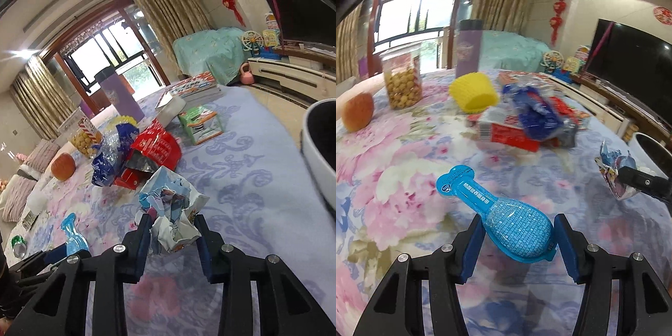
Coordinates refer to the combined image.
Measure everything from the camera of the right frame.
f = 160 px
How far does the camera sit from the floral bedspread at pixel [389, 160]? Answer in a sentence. It's about 173 mm away.
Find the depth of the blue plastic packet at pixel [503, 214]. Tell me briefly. 98 mm, roughly.
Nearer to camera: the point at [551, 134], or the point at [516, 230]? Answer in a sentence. The point at [516, 230] is closest.
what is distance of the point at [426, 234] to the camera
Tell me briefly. 119 mm from the camera.
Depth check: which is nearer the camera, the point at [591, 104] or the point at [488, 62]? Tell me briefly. Looks like the point at [591, 104].
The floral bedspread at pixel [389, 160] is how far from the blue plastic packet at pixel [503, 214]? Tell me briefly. About 176 mm, straight-line.
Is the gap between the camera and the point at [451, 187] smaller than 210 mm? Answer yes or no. Yes.
